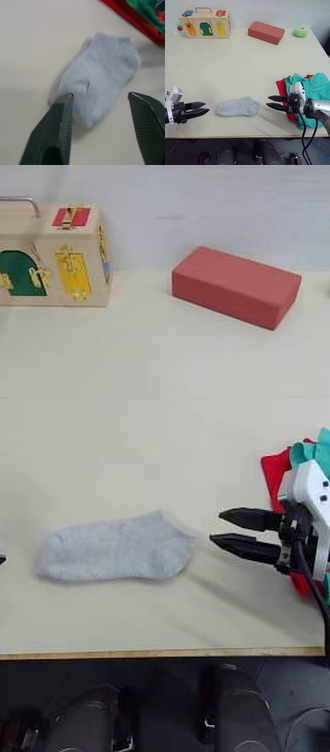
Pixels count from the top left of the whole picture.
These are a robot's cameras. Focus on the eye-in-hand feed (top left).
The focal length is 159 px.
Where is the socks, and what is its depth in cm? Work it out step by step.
Pixel: (104, 76)
Opposite edges: (72, 59), (119, 93)
Span in pixels = √((119 - 72)² + (93 - 59)²) = 58 px
True span ≈ 8.1 cm
Depth = focal length × true span / span in pixels = 159 × 8.1 / 58 = 22.2 cm
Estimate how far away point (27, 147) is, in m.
0.061
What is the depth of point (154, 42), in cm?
36.3
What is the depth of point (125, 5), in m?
0.369
